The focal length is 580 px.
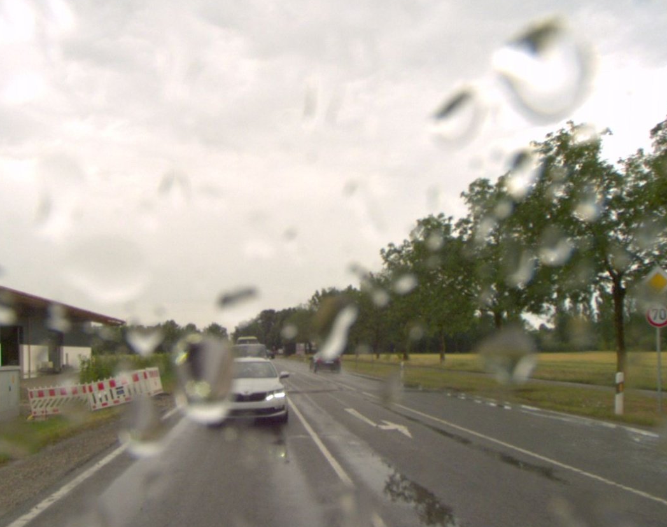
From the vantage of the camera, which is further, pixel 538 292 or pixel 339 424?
pixel 538 292

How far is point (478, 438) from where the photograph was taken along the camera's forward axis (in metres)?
10.6

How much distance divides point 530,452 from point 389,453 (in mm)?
2345

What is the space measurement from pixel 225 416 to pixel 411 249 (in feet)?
115

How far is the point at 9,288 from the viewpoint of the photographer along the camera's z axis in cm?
4219

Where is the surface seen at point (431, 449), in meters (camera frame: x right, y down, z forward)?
(1.53, 3.01, 9.23)

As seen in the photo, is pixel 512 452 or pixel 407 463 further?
pixel 512 452

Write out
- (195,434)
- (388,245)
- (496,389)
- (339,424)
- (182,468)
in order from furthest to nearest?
(388,245) → (496,389) → (339,424) → (195,434) → (182,468)

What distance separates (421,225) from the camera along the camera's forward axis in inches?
1741

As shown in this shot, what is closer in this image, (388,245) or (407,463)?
(407,463)

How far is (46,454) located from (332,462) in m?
5.60

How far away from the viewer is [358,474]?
746cm

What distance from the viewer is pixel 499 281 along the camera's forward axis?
30414mm

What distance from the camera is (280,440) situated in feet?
34.2

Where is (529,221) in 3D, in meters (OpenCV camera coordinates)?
(9.66, -1.86, 31.74)

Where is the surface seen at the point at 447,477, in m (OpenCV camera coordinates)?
(1.43, 2.74, 7.28)

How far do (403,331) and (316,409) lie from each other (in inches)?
2062

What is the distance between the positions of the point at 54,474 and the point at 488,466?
20.9 ft

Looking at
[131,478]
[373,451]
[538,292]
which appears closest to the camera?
[131,478]

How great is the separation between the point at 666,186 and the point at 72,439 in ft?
55.6

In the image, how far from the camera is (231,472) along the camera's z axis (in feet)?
24.6

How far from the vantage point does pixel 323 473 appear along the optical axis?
7497 mm

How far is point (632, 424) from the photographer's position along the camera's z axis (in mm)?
12637
